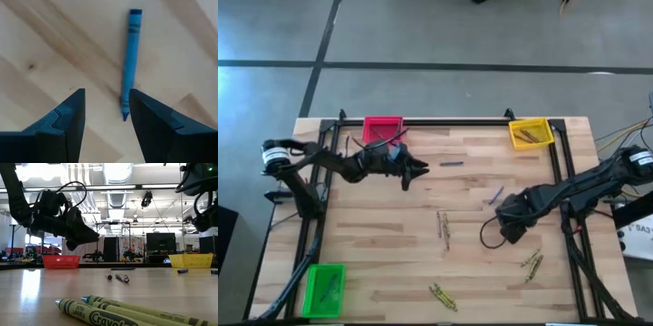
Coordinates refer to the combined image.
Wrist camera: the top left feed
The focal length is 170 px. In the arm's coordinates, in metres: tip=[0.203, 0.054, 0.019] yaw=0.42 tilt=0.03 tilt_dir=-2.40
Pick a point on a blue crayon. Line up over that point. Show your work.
Blue crayon: pixel (129, 61)
Spot straight below the gripper: (110, 79)
Gap right in the image: about 0.015 m
Gap up in the image: about 0.016 m
Image right, in the arm's axes = (cos(yaw), sin(yaw)) = (cos(0.42), sin(0.42)) = (0.913, 0.408)
Image up, in the arm's axes = (-sin(yaw), cos(yaw)) = (-0.408, 0.913)
Move = gap right * image right + gap up * image up = 0.015 * (0.913, 0.408) + 0.016 * (-0.408, 0.913) = (0.007, 0.021) m
New position = tip + move = (0.203, 0.054) + (0.007, 0.021) = (0.210, 0.075) m
Distance to move = sqrt(0.007^2 + 0.021^2) = 0.022 m
Lined up already (within 0.02 m)? 0.022 >= 0.02, so no
